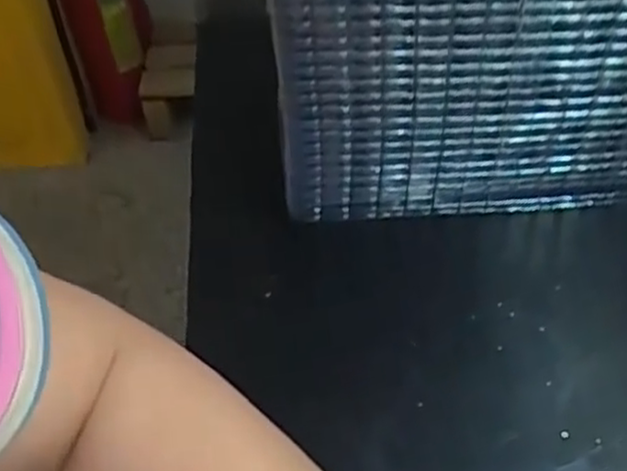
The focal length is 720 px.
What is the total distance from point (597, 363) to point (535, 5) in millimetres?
210

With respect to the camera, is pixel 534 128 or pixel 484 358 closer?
pixel 484 358

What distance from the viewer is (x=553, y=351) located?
0.427 metres

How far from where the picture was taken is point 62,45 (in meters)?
1.715

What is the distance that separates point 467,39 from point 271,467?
0.907ft

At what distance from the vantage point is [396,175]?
1.624ft

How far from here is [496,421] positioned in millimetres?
394

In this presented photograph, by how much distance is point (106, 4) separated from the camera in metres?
1.688

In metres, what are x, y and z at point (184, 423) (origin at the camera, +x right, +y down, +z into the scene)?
(-0.049, 0.073, 0.275)

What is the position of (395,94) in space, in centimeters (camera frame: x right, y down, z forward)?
(5.2, -8.4, 45.4)

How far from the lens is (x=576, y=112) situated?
1.556ft

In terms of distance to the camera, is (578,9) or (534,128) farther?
(534,128)

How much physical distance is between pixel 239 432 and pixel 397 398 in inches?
5.90

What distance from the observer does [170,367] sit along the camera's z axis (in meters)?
0.289

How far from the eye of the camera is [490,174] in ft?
1.646

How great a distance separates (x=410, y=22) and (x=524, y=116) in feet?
0.333

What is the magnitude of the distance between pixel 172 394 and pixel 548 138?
32.3 cm

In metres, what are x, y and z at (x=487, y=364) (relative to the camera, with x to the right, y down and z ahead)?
(0.106, 0.078, 0.422)

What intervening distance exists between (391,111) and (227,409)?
244mm

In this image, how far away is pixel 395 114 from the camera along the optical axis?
463mm

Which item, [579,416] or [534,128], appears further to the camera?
[534,128]
